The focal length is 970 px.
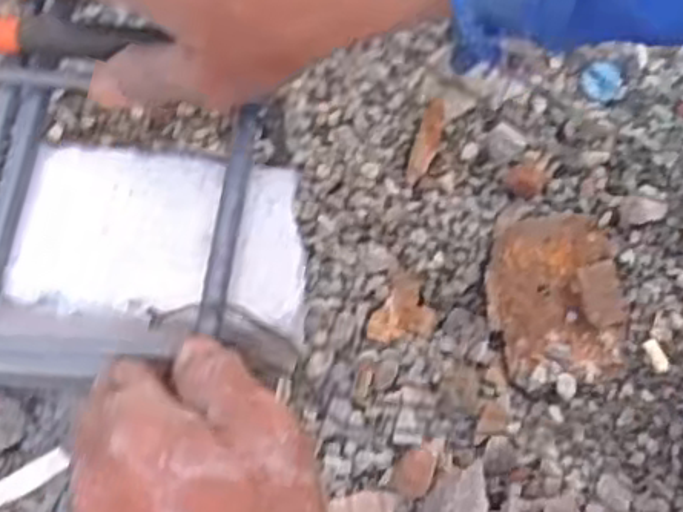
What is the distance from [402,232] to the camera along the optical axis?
1.996ft

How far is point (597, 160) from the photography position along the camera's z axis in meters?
0.619

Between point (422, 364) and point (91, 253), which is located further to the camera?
point (422, 364)

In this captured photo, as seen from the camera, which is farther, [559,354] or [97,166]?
[559,354]

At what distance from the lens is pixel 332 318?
1.925 feet

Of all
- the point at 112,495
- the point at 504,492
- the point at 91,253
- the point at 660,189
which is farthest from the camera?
the point at 660,189

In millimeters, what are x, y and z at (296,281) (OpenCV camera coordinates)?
(-18, 10, 396)

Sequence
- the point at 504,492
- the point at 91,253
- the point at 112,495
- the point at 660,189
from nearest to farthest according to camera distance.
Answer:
the point at 112,495 < the point at 91,253 < the point at 504,492 < the point at 660,189

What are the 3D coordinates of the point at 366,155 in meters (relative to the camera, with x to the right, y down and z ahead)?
(0.016, -0.065, 0.626)

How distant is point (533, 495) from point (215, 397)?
287 mm

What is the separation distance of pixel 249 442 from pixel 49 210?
0.154m

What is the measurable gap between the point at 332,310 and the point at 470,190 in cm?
12.1

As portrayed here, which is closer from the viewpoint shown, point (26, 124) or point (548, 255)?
point (26, 124)

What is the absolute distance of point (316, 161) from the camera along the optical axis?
24.62 inches

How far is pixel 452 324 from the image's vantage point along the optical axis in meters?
0.591

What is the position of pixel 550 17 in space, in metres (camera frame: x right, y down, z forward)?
(0.071, -0.081, 0.330)

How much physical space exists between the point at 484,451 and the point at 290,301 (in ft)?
0.722

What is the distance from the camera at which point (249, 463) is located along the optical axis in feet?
1.012

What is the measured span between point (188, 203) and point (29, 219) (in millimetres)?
67

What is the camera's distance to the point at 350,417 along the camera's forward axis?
0.573 metres

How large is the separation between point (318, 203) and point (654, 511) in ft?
0.889

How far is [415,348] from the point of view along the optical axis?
0.584 metres

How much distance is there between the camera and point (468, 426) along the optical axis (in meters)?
0.568
